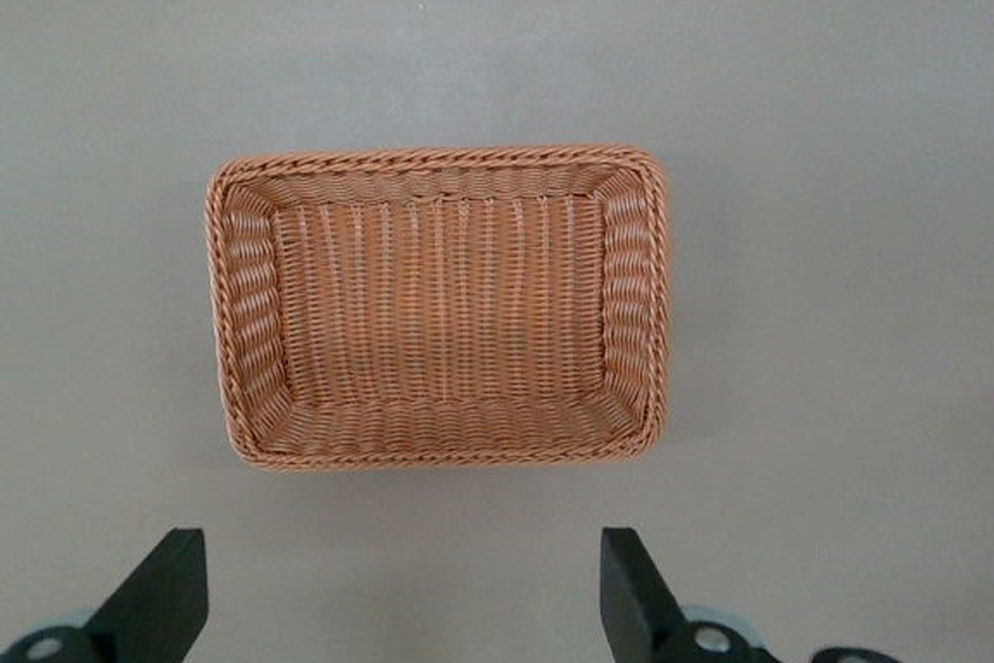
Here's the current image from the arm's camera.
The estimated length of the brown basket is 33.9 centimeters.
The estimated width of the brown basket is 23.8 centimeters.
